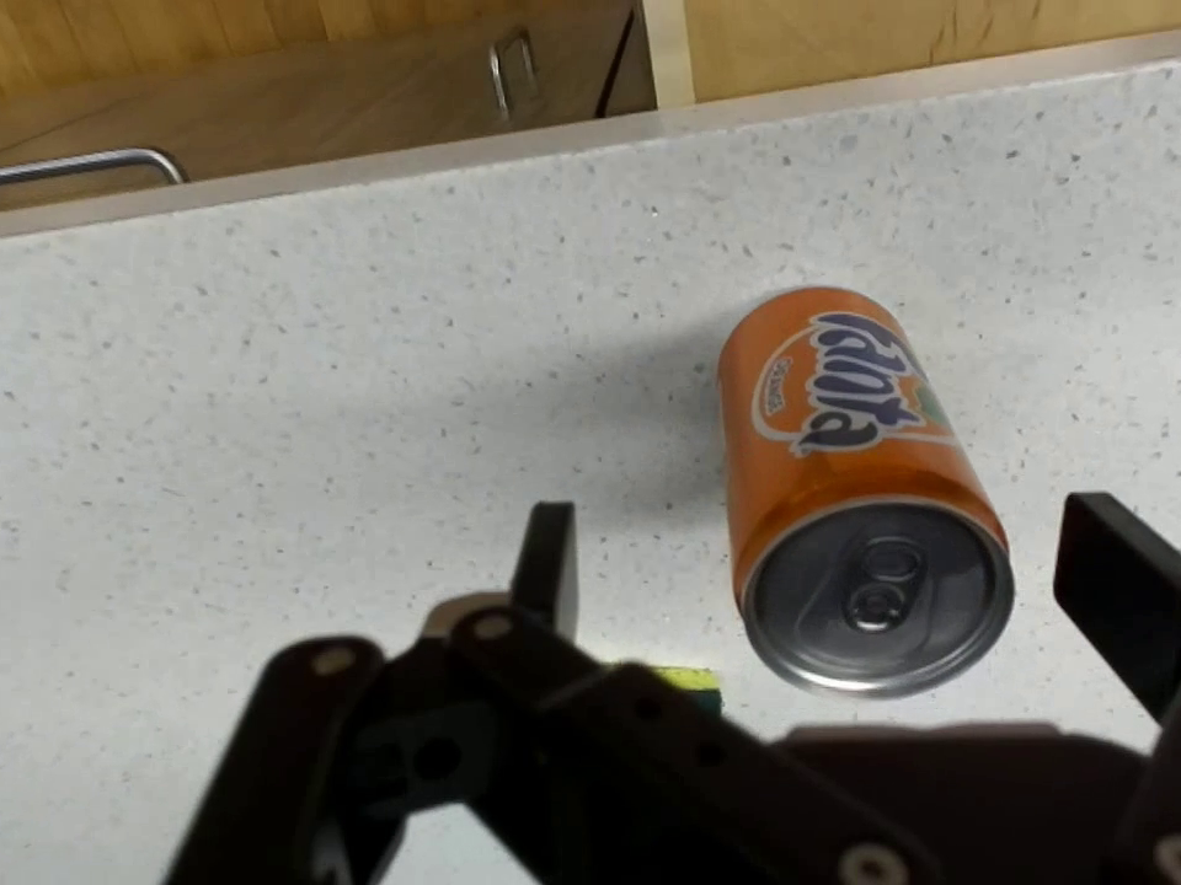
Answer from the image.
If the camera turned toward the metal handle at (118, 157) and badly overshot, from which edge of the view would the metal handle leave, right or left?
right
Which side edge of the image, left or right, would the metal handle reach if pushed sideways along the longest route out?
right
